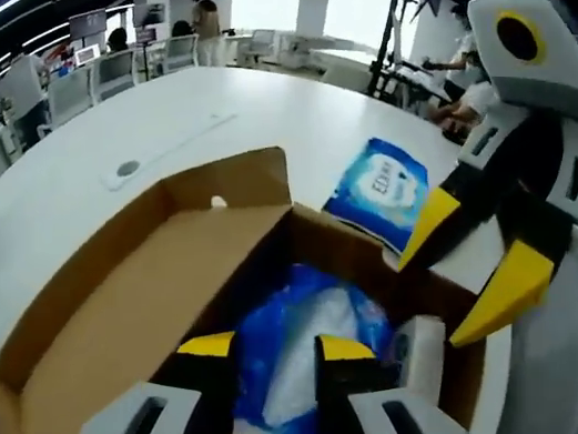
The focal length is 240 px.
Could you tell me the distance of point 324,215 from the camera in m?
0.144

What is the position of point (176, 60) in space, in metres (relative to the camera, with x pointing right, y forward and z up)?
(-1.344, 2.164, 1.952)

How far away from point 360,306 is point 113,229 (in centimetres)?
22.0

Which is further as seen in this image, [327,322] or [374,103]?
[374,103]

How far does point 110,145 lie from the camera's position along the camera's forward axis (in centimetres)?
35.1

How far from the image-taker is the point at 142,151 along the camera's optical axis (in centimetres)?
33.7

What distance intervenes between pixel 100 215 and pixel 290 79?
0.728 meters

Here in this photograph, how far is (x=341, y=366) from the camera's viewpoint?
75 millimetres

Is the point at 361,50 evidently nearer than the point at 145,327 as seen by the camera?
No

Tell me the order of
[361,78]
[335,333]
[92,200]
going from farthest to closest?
[361,78]
[92,200]
[335,333]

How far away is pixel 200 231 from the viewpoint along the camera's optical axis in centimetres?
16.7

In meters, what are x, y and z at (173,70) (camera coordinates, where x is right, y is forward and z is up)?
(-1.399, 2.229, 1.843)

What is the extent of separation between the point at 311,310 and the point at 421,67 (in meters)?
1.859

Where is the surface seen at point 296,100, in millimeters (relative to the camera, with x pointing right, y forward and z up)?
(23, 551, 301)

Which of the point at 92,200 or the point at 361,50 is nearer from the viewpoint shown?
the point at 92,200

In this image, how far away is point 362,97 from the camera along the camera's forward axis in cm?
67.1

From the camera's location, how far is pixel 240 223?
0.498ft

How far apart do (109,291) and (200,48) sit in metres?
3.246

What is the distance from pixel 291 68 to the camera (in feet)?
12.917

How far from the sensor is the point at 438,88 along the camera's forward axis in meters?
0.803

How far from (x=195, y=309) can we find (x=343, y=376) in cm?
7.1

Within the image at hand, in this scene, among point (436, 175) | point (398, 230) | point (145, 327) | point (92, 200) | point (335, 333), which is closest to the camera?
point (145, 327)

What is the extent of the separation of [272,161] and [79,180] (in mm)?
366
